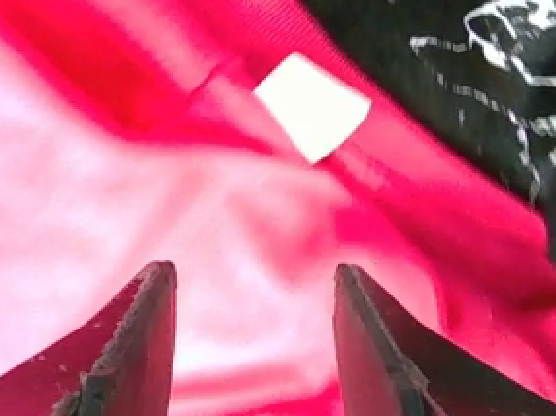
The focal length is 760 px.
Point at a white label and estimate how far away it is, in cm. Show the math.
Pixel: (317, 111)
Opposite edges: (277, 68), (346, 137)
Size in the image = sqrt((346 - 277)^2 + (137 - 68)^2) = 98 px
Real size: about 2.3 cm
Distance = focal length * real size / size in the image = 760 * 2.3 / 98 = 17.8 cm
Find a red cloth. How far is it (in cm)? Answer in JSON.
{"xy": [14, 117], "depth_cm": 17.5}
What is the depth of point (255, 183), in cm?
18.3
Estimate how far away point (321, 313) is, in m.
0.198
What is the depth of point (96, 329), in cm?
10.5
